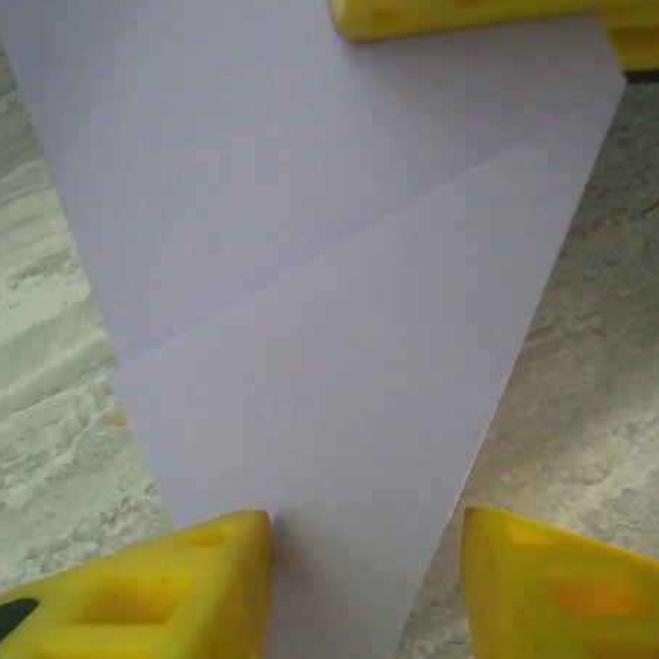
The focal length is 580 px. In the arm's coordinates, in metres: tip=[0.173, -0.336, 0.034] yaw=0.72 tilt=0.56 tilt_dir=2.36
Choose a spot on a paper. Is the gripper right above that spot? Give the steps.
Paper: pixel (321, 223)
Going straight down, the gripper lands at: (365, 533)
Gap right in the picture ≈ -0.007 m
Gap up in the picture ≈ 0.054 m
Picture right, in the arm's axes = (cos(yaw), sin(yaw)) = (cos(0.72), sin(0.72)) = (0.752, 0.659)
Picture up, in the arm's axes = (-sin(yaw), cos(yaw)) = (-0.659, 0.752)
Move = gap right × picture right + gap up × picture up = -0.007 × (0.752, 0.659) + 0.054 × (-0.659, 0.752) = (-0.041, 0.036) m
Target = tip + move = (0.173, -0.336) + (-0.041, 0.036) = (0.132, -0.300) m
Length of the move = √((-0.041)² + 0.036²) = 0.055 m
Lined up (within 0.02 m)? 0.055 ≥ 0.02, so no
